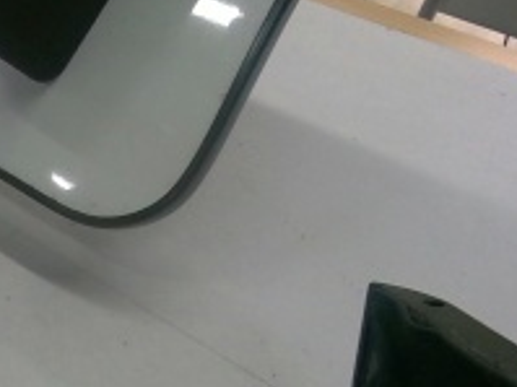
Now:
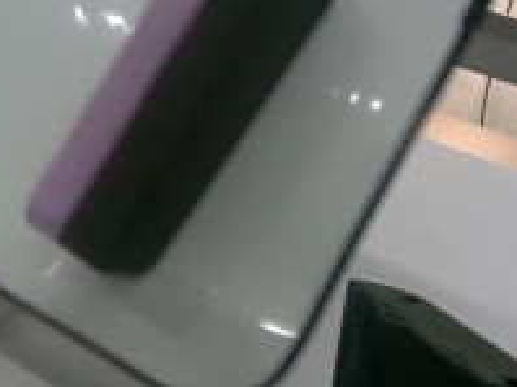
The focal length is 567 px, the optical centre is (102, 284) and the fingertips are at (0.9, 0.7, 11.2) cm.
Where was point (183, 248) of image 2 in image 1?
[91, 50]
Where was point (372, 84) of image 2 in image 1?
out of view
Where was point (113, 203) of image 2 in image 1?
out of view
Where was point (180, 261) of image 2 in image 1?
[89, 59]
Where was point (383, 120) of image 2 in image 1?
out of view
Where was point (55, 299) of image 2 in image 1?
out of view
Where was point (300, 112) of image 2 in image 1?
out of view
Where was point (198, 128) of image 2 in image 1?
out of view
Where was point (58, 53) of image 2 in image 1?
out of view
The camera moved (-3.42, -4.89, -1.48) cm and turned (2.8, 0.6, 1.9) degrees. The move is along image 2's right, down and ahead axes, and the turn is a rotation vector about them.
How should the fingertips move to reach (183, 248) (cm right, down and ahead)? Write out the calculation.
Match in image 1: (91, 50)
Lens distortion: small
Corrected for the turn = (91, 50) rotated by (-2.8, -0.6, -1.9) degrees = (78, 82)
Shift in y = 82 − 248 = -166 px
Pixels from centre = 82 − 284 = -202 px
Depth = (focal length × move down − pixels from centre × move ahead) / shift = (567 × (-4.89) − (-202) × (-1.48)) / (-166) = (-2772.63 − 298.96) / (-166) = -3071.59 / (-166) = 18.5 cm
Right of the camera = (x − centre x) × depth / focal length = (183 − 102) × 18.5 / 567 = 2.6 cm
Down from the camera = (y − centre y) × depth / focal length = (248 − 284) × 18.5 / 567 = -1.2 cm
From the fingertips = (right, down, depth) − fingertips = (2.6, -1.2, 18.5) − (0.9, 0.7, 11.2) = (1.7, -1.9, 7.3) cm
Is that point where the fingertips would close? no
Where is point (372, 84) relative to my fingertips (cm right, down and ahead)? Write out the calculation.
Match in image 1: out of view, so can't triangulate
Estimated depth ≈ 16.6 cm
Right of the camera = (x − centre x) × depth / focal length = (372 − 102) × 16.6 / 567 = 7.9 cm
Down from the camera = (y − centre y) × depth / focal length = (84 − 284) × 16.6 / 567 = -5.9 cm
From the fingertips = (right, down, depth) − fingertips = (7.9, -5.9, 16.6) − (0.9, 0.7, 11.2) = (7.0, -6.6, 5.4) cm
Is that point where the fingertips would close? no
